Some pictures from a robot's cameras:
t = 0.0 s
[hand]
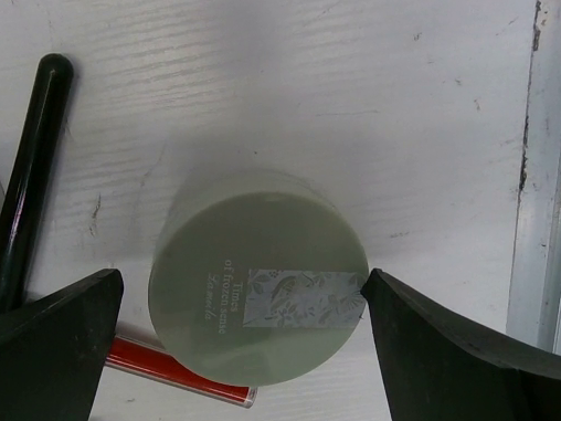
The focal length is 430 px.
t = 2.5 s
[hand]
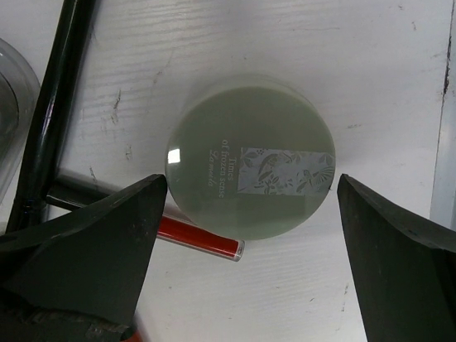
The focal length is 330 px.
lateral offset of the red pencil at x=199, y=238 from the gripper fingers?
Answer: left 2.9 cm
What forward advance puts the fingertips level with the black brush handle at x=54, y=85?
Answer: about 2.7 cm
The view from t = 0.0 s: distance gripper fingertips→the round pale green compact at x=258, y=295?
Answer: about 0.7 cm
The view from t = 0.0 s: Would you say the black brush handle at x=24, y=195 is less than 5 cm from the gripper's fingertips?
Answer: no
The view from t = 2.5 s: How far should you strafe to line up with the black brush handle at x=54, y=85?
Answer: left 8.5 cm
